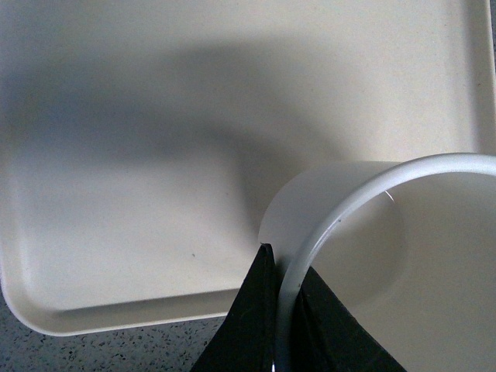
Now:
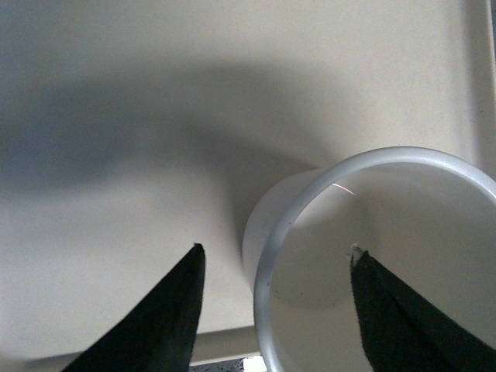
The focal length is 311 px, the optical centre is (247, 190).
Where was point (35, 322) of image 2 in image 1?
[64, 278]
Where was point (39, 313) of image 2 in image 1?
[68, 270]
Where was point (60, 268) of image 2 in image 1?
[85, 230]
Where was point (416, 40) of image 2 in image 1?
[415, 16]
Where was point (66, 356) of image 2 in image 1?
[92, 308]
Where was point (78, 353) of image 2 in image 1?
[102, 307]
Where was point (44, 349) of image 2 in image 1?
[73, 302]
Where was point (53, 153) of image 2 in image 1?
[77, 126]
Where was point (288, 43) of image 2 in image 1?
[291, 22]
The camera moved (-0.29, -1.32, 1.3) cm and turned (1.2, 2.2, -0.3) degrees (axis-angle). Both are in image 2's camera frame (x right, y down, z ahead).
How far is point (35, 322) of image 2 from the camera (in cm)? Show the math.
Match in image 1: (64, 278)
Lens distortion: small
Corrected for the turn = (64, 278) rotated by (-1.2, -2.2, 0.3) degrees = (46, 286)
Disparity in y = 286 - 322 = -36 px
Pixels from centre = 286 - 190 = 96 px
Depth = (focal length × move down - pixels from centre × move ahead) / disparity = (311 × (-1.32) - 96 × 1.3) / (-36) = (-410.52 - 124.8) / (-36) = -535.32 / (-36) = 14.9 cm
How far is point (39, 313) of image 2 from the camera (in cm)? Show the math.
Match in image 1: (68, 270)
Lens distortion: small
Corrected for the turn = (68, 270) rotated by (-1.2, -2.2, 0.3) degrees = (50, 278)
Disparity in y = 278 - 313 = -35 px
Pixels from centre = 278 - 190 = 88 px
Depth = (focal length × move down - pixels from centre × move ahead) / disparity = (311 × (-1.32) - 88 × 1.3) / (-35) = (-410.52 - 114.4) / (-35) = -524.92 / (-35) = 15.0 cm
